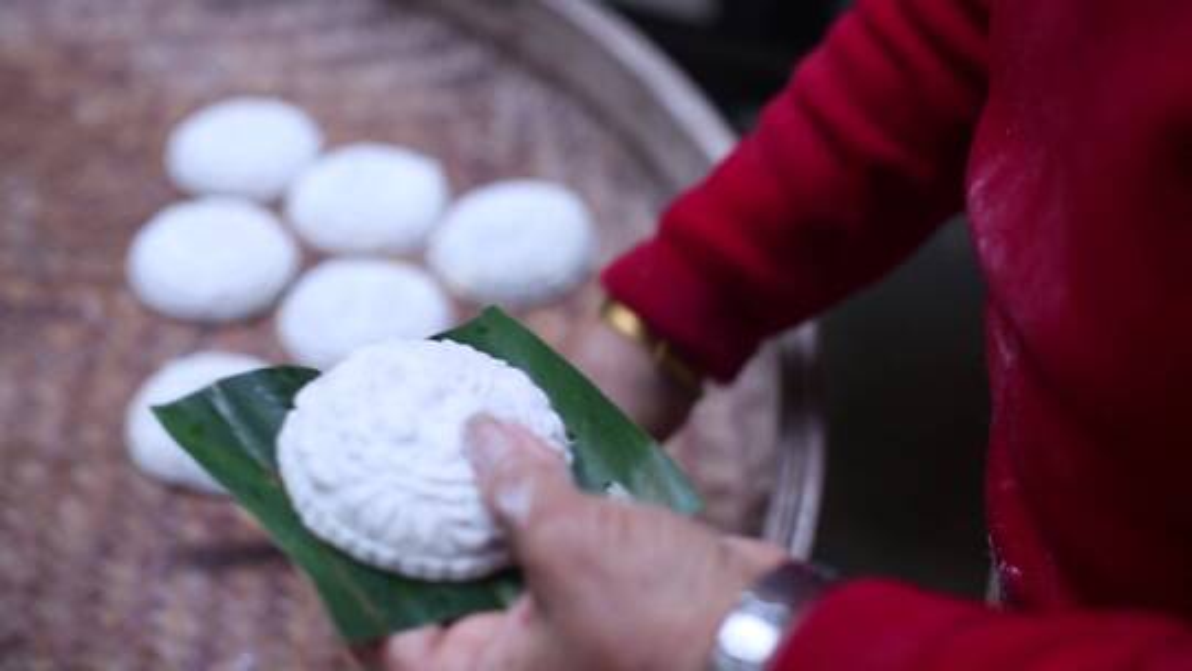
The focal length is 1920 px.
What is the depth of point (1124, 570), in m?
0.55
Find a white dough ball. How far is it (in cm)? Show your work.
Position in the image: (405, 455)
Edges: (310, 528), (522, 371)
Span in pixels = √((522 − 310)² + (528 − 371)²) = 264 px
Physical span ≈ 7.6 cm
Depth = focal length × physical span ÷ span in pixels = 1920 × 7.6 ÷ 264 = 55.3 cm
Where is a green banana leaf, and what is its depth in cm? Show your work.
Position in the image: (376, 592)
Edges: (226, 486), (672, 464)
Span in pixels = √((672 − 226)² + (486 − 464)²) = 447 px
Physical span ≈ 13.5 cm
Depth = focal length × physical span ÷ span in pixels = 1920 × 13.5 ÷ 447 = 58.0 cm
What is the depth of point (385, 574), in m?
0.56
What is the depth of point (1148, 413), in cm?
52.6
